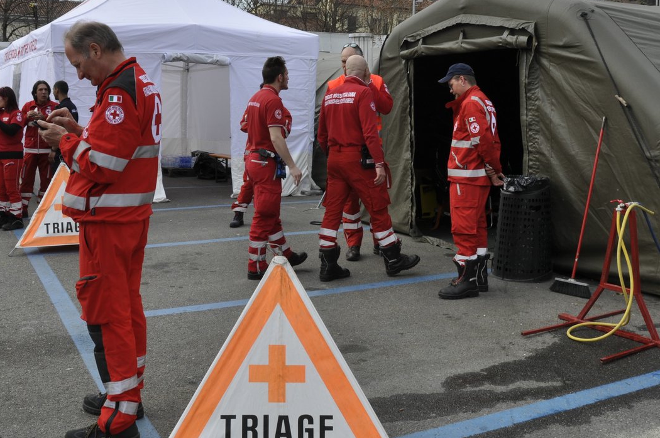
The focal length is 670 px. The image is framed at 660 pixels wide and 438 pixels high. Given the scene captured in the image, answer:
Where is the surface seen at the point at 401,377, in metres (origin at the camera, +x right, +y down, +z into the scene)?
(0.45, 1.00, 4.27)

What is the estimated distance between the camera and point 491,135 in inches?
227

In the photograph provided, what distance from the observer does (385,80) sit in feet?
27.9

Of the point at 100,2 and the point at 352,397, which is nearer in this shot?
the point at 352,397

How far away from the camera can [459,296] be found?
235 inches

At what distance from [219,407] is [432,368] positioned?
1.86 m

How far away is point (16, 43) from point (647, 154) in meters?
11.9

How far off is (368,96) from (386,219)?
1212 mm

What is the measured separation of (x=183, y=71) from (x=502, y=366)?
12.7 metres

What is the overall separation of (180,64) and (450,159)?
10.9m

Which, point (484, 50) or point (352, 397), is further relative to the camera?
point (484, 50)

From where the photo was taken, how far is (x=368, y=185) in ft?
21.0

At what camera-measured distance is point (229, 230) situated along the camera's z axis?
9124mm

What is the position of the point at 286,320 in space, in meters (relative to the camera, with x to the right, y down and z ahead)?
(-0.19, 0.44, 2.98)

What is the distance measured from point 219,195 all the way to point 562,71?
7.45 metres

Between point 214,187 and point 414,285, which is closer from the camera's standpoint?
point 414,285

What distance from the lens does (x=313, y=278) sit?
6.72 metres

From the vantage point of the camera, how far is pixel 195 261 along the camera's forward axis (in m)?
7.40

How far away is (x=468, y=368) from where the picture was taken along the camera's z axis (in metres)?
4.43

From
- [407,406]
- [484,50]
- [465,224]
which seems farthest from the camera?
[484,50]

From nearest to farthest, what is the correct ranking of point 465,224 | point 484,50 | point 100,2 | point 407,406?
point 407,406 → point 465,224 → point 484,50 → point 100,2

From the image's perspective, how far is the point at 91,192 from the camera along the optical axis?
322 centimetres

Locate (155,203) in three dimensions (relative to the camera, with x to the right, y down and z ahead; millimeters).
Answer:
(-3003, -265, 11483)
